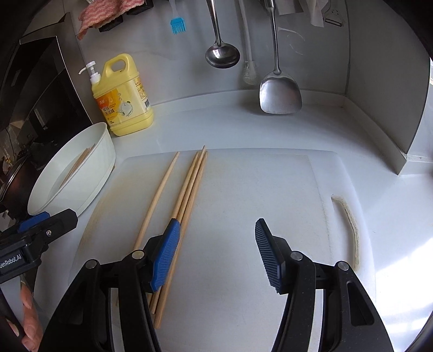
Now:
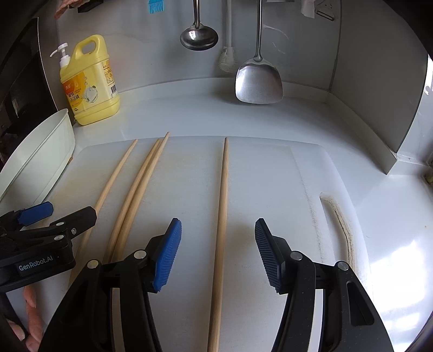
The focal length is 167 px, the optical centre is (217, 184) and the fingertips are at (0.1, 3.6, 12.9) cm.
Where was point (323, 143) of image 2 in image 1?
[338, 148]
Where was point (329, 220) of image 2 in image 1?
[341, 222]
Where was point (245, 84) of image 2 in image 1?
[267, 97]
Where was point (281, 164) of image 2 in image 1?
[300, 171]
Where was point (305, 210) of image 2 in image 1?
[319, 211]
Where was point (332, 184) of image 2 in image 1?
[343, 186]
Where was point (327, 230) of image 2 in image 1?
[337, 231]
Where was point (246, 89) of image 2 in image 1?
[269, 101]
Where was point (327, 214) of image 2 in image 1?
[339, 215]
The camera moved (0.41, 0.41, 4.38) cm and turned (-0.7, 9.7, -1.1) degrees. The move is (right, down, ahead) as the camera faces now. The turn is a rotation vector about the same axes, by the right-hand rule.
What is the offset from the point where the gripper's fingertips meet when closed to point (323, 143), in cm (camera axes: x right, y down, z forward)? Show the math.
In image 1: (338, 148)
Lens distortion: too large to triangulate
Estimated depth: about 22.1 cm
Right of the camera: about 16.9 cm
Down from the camera: about -6.6 cm
Offset = (right, down, depth) - fingertips = (16.9, -6.6, 22.1) - (0.1, 3.6, 12.9) = (16.8, -10.2, 9.2) cm
Would the fingertips close on that exact spot? no
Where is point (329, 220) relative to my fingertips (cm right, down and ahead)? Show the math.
In image 1: (341, 222)
Lens distortion: too large to triangulate
Estimated depth: about 13.0 cm
Right of the camera: about 10.6 cm
Down from the camera: about 3.4 cm
Offset = (right, down, depth) - fingertips = (10.6, 3.4, 13.0) - (0.1, 3.6, 12.9) = (10.5, -0.2, 0.1) cm
Would the fingertips close on that exact spot? no
